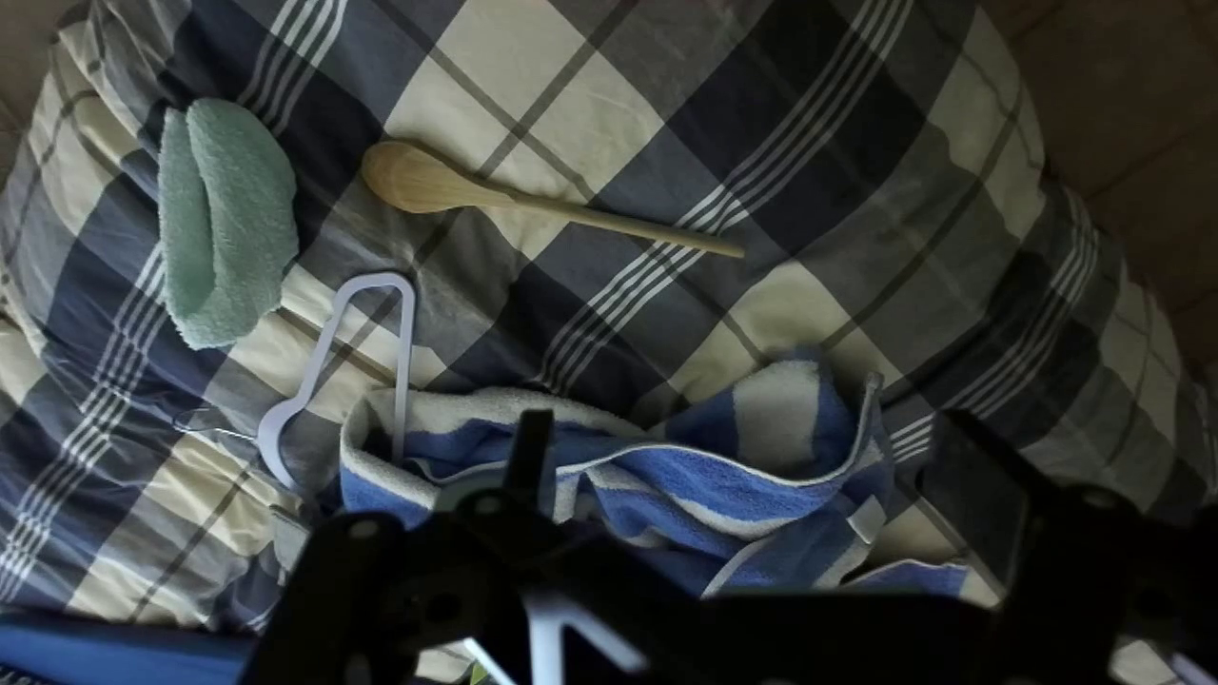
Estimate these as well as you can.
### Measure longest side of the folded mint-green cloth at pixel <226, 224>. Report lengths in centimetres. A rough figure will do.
18 centimetres

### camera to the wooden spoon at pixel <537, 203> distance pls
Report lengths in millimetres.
539 millimetres

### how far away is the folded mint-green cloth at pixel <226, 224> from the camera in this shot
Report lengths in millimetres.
511 millimetres

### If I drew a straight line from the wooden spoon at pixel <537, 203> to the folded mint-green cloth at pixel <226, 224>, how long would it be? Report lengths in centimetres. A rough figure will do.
23 centimetres

